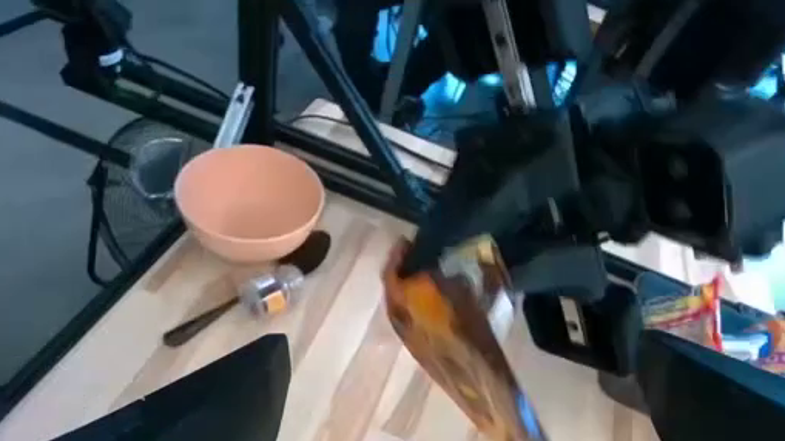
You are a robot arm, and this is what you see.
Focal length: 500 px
<question>pointing line of jaws within 50 millimeters of the packet located at (474, 363)</question>
<answer>yes</answer>
<question>How far in the gripper's pointing direction does the packet located at (474, 363) lie beyond the fingertips in millimeters? Digits only.</question>
<answer>40</answer>
